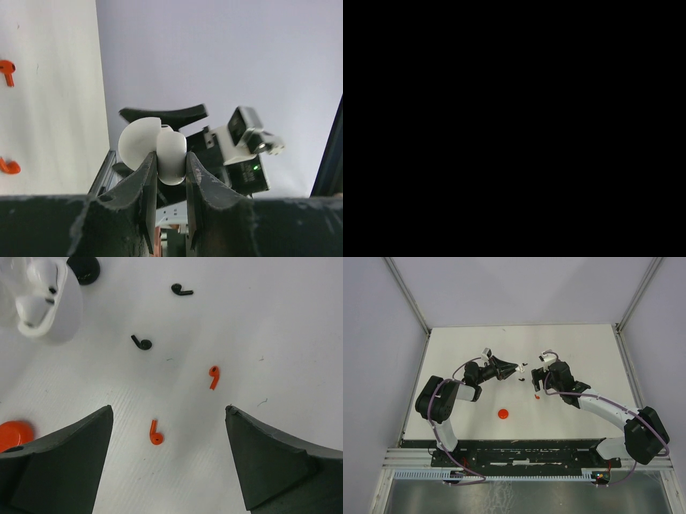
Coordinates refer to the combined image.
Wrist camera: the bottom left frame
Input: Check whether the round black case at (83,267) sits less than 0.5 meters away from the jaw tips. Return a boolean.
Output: True
